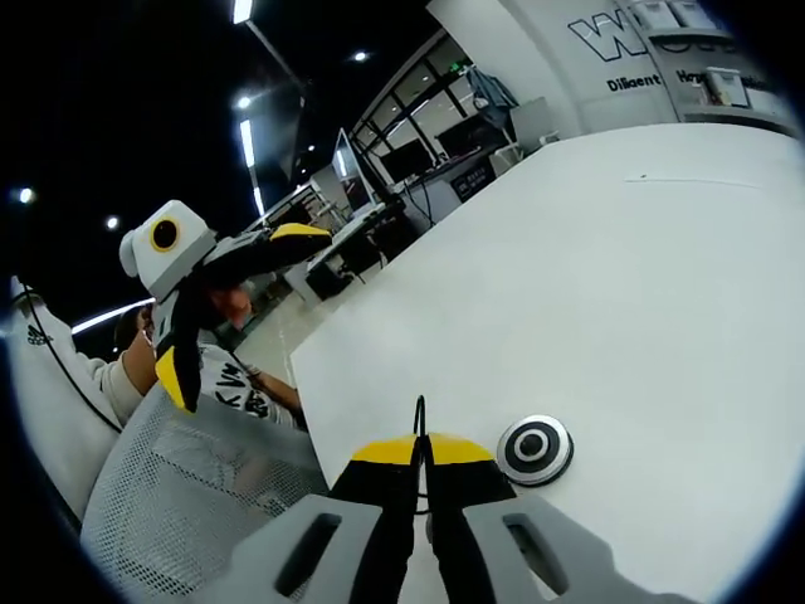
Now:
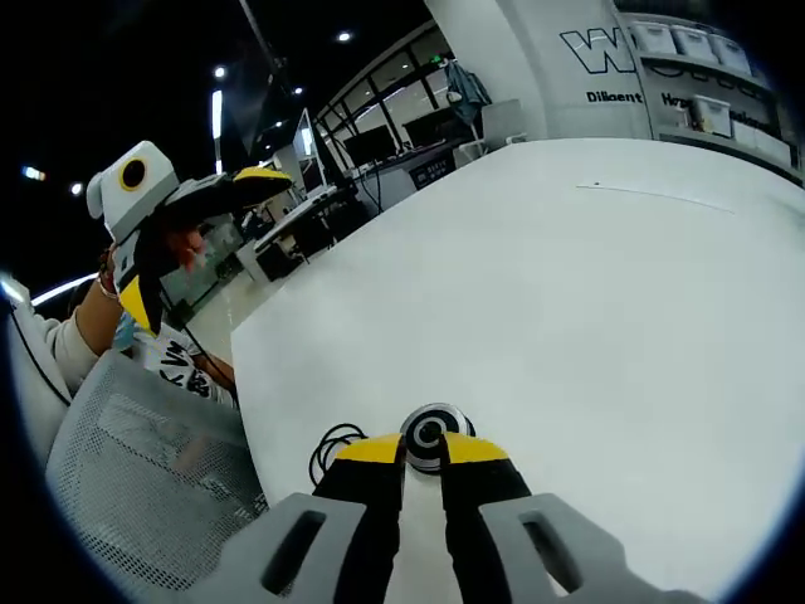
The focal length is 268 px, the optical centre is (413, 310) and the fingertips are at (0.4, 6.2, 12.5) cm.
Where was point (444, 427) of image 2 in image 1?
[546, 440]
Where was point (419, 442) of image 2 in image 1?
[519, 455]
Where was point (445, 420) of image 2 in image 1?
[545, 431]
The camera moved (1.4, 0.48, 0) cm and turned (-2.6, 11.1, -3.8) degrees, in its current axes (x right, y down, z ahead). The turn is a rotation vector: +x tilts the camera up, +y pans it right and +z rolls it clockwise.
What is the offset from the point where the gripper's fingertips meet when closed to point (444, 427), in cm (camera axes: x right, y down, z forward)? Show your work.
Match in image 1: (546, 440)
Lens distortion: too large to triangulate
Depth by eye ~ 13.4 cm
Right of the camera ~ 1.7 cm
Down from the camera ~ 6.3 cm
Offset = (right, down, depth) - fingertips = (1.7, 6.3, 13.4) - (0.4, 6.2, 12.5) = (1.3, 0.1, 0.9) cm
Would closing now pinch that exact spot? maybe
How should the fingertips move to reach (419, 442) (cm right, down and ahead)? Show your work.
Match in image 1: (519, 455)
Lens distortion: too large to triangulate
Depth by eye ~ 13.3 cm
Right of the camera ~ 0.3 cm
Down from the camera ~ 7.2 cm
Offset = (right, down, depth) - fingertips = (0.3, 7.2, 13.3) - (0.4, 6.2, 12.5) = (-0.1, 1.0, 0.8) cm
Would closing now pinch that exact spot? maybe
